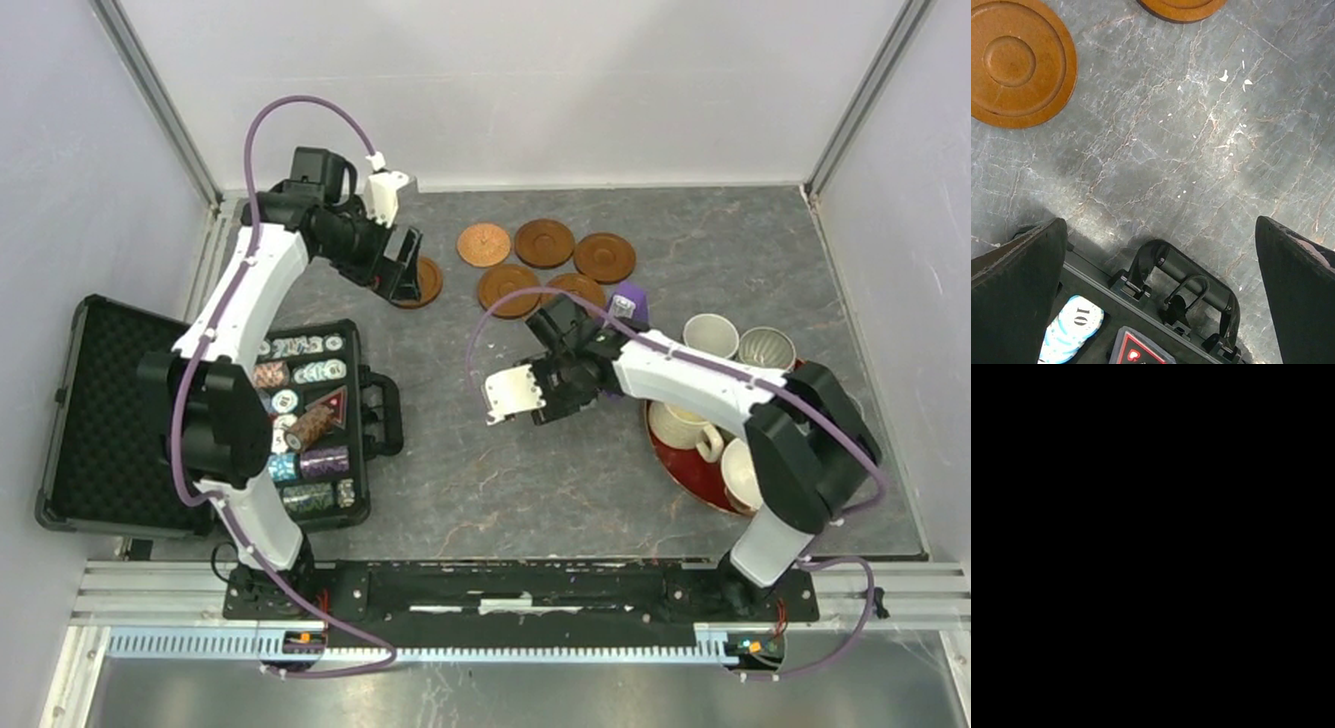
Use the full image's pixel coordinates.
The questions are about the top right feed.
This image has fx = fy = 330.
Query: Looking at the gripper, is the black case near x=1179, y=291 off to its left or its right?
Result: Pretty sure it's right.
Query: tcp to the black case near x=1179, y=291 along the approach axis, how far
Result: Something like 51 mm.
Query: How far laterally do the gripper fingers have to travel to be aligned with the pale blue chip near x=1073, y=329?
Result: Estimate: 77 mm to the left.
